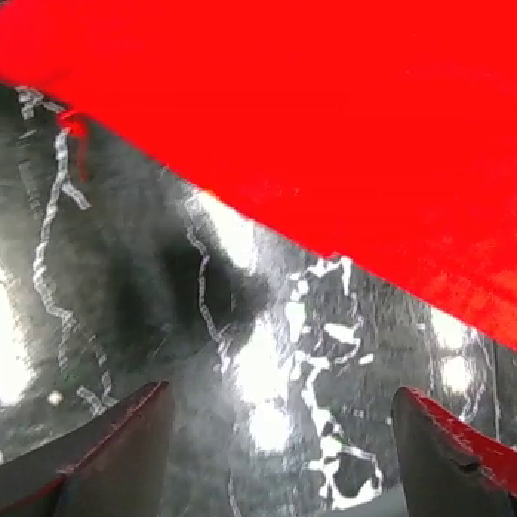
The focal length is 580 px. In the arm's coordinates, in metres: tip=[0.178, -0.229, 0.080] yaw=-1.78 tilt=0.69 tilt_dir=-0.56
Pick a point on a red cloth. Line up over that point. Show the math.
Red cloth: pixel (516, 144)
Where the gripper would land: (230, 339)
Offset right in the picture ≈ 0.114 m
Offset up in the picture ≈ 0.075 m
Picture right, in the arm's axes = (cos(yaw), sin(yaw)) = (cos(-1.78), sin(-1.78)) = (-0.208, -0.978)
Picture up, in the arm's axes = (-sin(yaw), cos(yaw)) = (0.978, -0.208)
Move = offset right · picture right + offset up · picture up = 0.114 · (-0.208, -0.978) + 0.075 · (0.978, -0.208) = (0.050, -0.127) m
New position = tip + move = (0.178, -0.229) + (0.050, -0.127) = (0.228, -0.356) m
Distance to move = √(0.050² + (-0.127)²) = 0.136 m
Lined up before the move (within 0.02 m)? 0.136 ≥ 0.02, so no
